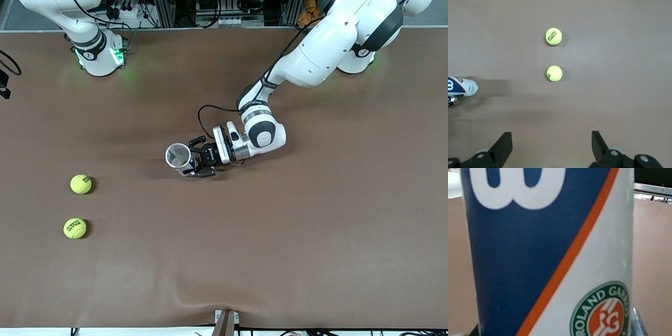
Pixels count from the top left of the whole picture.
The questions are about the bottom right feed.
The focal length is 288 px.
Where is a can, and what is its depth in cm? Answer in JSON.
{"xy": [543, 211], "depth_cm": 8.3}
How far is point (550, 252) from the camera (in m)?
0.086
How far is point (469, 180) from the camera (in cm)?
8.9
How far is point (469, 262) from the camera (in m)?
0.427
